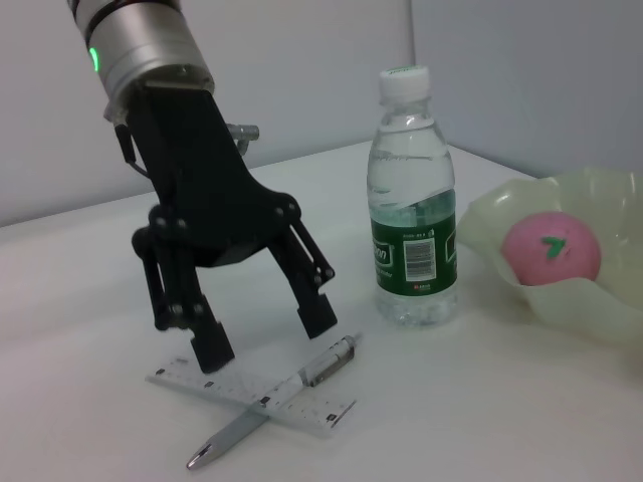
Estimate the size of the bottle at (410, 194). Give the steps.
Physical size: about 17.7 cm
Edge pixels: (408, 66), (414, 324)
Apparent size = sqrt((414 - 408)^2 + (324 - 66)^2) = 258 px
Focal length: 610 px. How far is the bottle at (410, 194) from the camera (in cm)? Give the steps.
Distance = focal length * physical size / apparent size = 610 * 17.7 / 258 = 41.8 cm
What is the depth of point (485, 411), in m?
0.35
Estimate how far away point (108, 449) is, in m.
0.36
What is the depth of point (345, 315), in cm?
46.4
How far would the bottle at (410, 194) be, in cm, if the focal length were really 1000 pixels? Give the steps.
Distance = focal length * physical size / apparent size = 1000 * 17.7 / 258 = 68.6 cm
